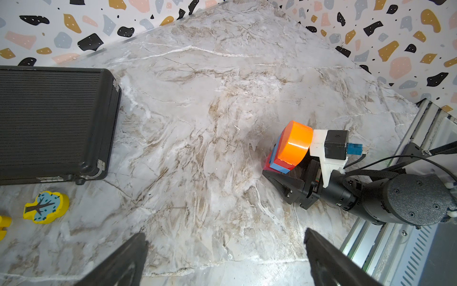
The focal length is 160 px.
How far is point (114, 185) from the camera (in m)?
0.30
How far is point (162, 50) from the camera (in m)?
0.46
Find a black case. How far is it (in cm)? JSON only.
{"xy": [59, 104], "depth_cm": 28.7}
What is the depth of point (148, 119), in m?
0.37
